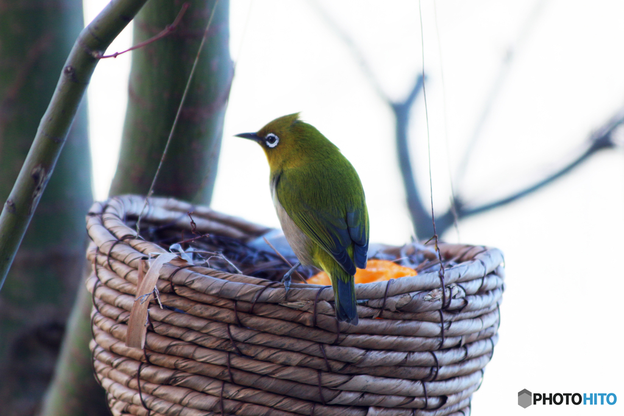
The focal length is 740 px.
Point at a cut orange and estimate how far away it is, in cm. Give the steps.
Position in the image: (370, 273)
Endpoints: (308, 281), (414, 269)
Size in pixels = √((414 - 308)² + (281 - 269)²) = 107 px
Physical size ≈ 5.3 cm
Depth = focal length · physical size / size in pixels = 740 · 5.3 / 107 = 36.7 cm
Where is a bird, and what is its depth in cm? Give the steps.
Position in the image: (316, 204)
Endpoints: (284, 116), (358, 320)
Size in pixels = √((358 - 284)² + (320 - 116)²) = 217 px
Physical size ≈ 10.7 cm
Depth = focal length · physical size / size in pixels = 740 · 10.7 / 217 = 36.5 cm
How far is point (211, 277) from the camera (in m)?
0.298
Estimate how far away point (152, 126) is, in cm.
45.2
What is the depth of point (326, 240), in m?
0.347
